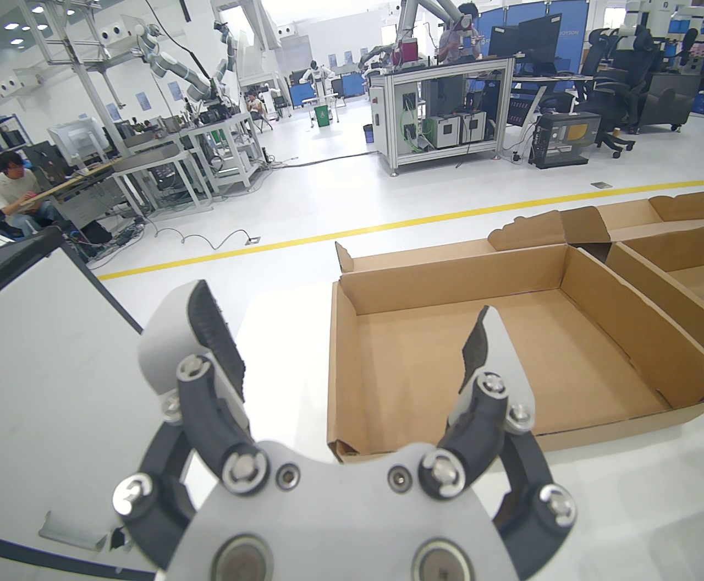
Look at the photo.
Which is further off, the surface at [295, 170] or the surface at [250, 77]? Answer in a sentence.
Measured from the camera, the farther of the surface at [295, 170] and the surface at [250, 77] is the surface at [250, 77].

What depth does the camera see the surface at [518, 196] at (centimetres)? Roughly is fine. Answer in a sentence.
The surface at [518, 196] lies at roughly 215 centimeters from the camera.

Relative to the camera, is the surface at [126, 192] nearer than the surface at [610, 465]? Yes or no?
No.

For this image, determine the depth of the surface at [153, 187]. Use centimetres. Roughly is fine. Answer in a sentence.
The surface at [153, 187] lies at roughly 358 centimeters from the camera.

What is the distance between the camera and the surface at [277, 360] (centimetres)? Roughly is fine. Answer in a sentence.
In camera coordinates, the surface at [277, 360] has a depth of 37 centimeters.

